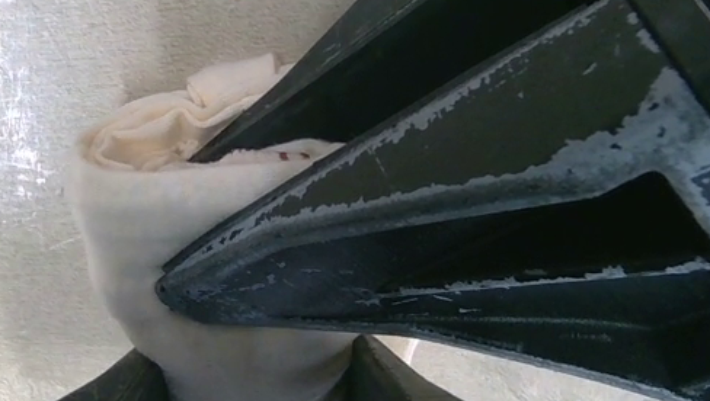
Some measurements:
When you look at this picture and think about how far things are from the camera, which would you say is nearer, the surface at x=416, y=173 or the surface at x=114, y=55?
The closer one is the surface at x=416, y=173.

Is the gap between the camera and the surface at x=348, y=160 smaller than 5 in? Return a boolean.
true

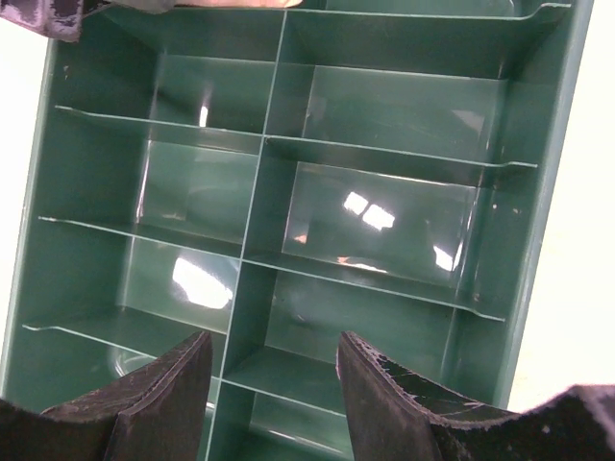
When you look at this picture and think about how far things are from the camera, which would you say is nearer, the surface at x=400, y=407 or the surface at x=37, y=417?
The closer one is the surface at x=37, y=417.

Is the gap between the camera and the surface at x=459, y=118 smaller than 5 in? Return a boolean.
false

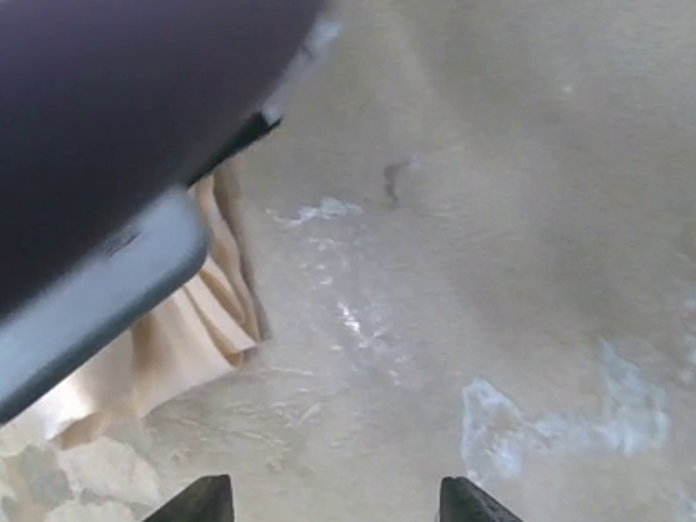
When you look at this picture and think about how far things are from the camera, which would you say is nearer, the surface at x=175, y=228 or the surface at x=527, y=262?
The closer one is the surface at x=175, y=228.

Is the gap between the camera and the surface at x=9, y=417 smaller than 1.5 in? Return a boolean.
false

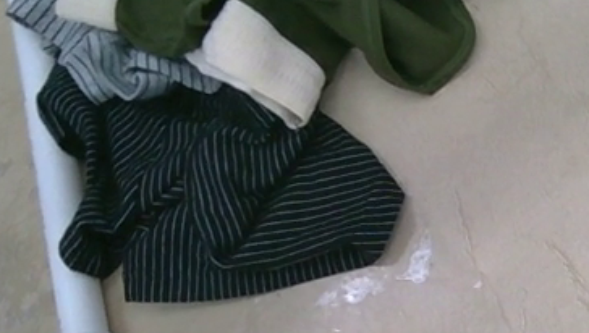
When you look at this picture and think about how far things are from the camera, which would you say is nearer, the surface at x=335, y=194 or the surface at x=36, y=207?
The closer one is the surface at x=335, y=194.

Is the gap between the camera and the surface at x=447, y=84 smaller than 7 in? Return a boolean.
false

